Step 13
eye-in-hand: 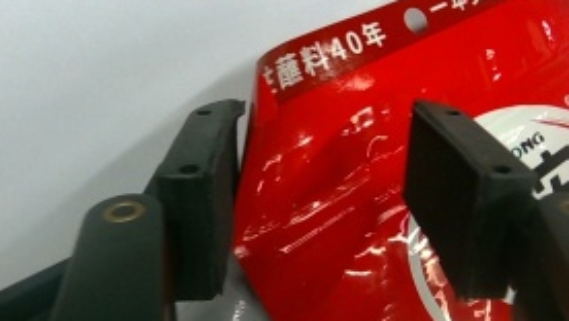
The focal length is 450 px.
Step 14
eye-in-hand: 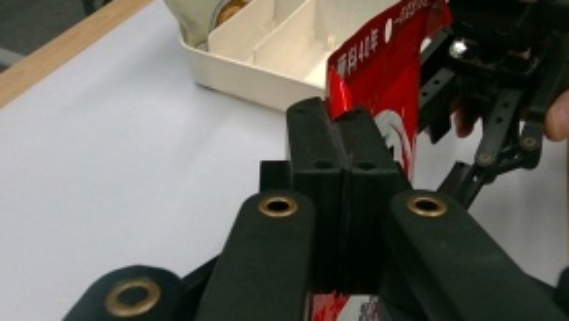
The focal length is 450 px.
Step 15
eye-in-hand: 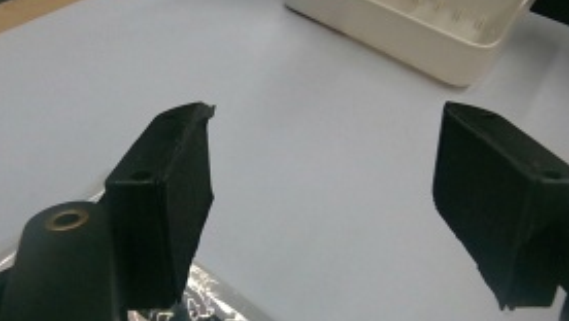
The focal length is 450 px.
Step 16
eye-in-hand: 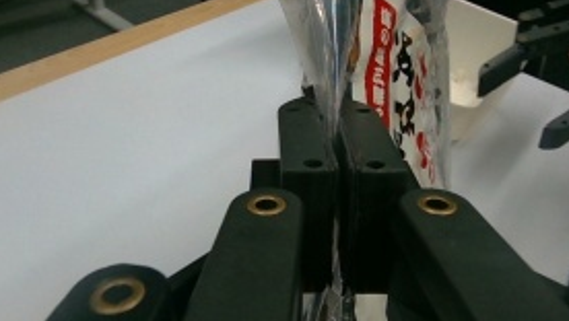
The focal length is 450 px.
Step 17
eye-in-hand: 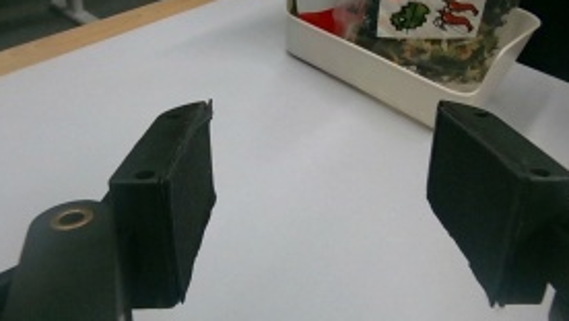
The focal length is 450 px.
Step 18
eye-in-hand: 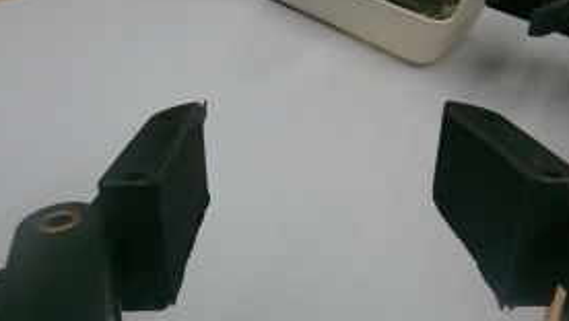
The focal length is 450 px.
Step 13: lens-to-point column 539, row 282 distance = 7cm
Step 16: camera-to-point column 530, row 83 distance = 57cm
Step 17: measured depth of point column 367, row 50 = 44cm
